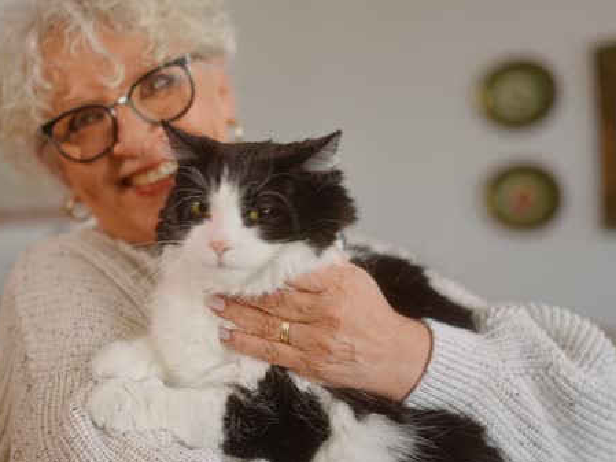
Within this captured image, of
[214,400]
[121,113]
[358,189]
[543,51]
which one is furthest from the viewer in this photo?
[358,189]

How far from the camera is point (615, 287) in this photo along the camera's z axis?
3.43 m

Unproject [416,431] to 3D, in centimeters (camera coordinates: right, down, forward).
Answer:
(14, 27, 103)

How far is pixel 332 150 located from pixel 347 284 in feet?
0.59

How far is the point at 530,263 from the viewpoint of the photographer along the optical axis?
369 centimetres

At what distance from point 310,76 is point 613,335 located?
215 cm

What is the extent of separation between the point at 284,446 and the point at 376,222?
3.31 meters

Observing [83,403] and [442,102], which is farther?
[442,102]

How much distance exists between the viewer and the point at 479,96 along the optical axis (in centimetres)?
379

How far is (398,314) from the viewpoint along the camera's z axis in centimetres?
108

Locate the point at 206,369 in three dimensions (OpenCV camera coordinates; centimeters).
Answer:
(-13, 18, 102)

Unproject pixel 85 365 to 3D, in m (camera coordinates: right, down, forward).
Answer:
(-0.31, 0.19, 1.06)

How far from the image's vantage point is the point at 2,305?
4.23ft

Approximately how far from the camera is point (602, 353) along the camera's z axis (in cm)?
130

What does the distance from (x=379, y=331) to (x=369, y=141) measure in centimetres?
324

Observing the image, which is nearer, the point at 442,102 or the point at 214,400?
the point at 214,400

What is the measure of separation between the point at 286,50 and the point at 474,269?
170 centimetres

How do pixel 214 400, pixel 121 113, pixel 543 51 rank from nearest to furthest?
pixel 214 400, pixel 121 113, pixel 543 51

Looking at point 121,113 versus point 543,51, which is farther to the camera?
point 543,51

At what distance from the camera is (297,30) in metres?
4.46

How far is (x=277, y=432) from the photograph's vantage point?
965 mm

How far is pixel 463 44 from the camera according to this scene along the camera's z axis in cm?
385

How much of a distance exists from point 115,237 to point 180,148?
18.8 inches
